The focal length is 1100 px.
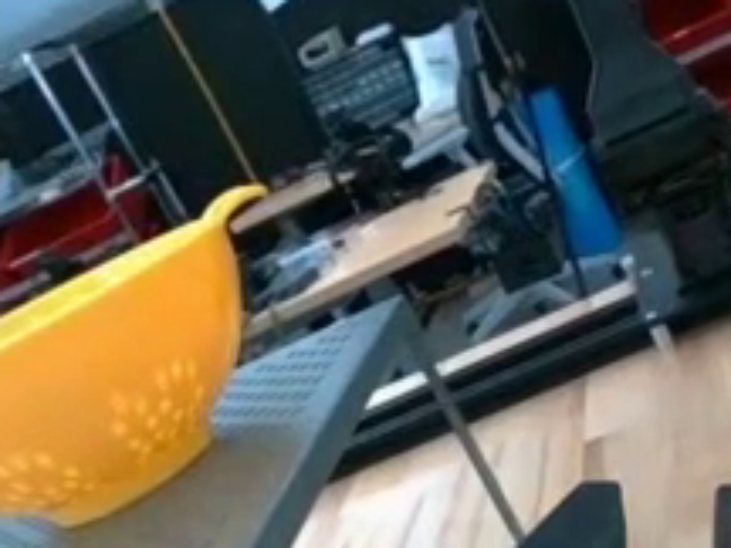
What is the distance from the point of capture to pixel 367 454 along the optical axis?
0.823 metres

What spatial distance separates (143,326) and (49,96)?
4964 mm

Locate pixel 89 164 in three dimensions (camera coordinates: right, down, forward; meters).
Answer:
(-1.164, -0.470, 5.141)

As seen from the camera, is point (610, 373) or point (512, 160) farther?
point (512, 160)

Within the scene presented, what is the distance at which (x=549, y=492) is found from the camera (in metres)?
0.610

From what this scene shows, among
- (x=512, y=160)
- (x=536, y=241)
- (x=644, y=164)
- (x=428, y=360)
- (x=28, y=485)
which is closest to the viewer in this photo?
(x=28, y=485)

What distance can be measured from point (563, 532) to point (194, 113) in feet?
16.832

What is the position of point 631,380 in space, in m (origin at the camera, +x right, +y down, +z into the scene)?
(0.175, 0.070, 0.702)

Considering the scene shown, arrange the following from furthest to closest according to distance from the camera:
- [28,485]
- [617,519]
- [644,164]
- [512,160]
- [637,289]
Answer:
[512,160], [637,289], [644,164], [28,485], [617,519]

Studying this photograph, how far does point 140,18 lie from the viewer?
5.056 m

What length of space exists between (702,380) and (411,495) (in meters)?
0.207

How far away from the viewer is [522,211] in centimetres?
235.6

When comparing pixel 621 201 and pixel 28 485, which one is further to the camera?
pixel 621 201

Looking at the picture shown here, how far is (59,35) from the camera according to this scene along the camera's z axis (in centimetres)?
507.7

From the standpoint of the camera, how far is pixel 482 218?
219.1 centimetres

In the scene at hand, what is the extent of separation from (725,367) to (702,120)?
16.3cm

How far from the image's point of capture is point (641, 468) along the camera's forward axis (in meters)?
0.577

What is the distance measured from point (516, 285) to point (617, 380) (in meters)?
1.565

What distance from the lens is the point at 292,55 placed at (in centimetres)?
501.0

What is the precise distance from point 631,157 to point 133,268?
0.413m

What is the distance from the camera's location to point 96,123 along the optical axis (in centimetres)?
518.5

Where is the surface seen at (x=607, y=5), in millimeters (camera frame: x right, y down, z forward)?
(160, -177, 716)

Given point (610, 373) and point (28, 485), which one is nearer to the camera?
point (28, 485)
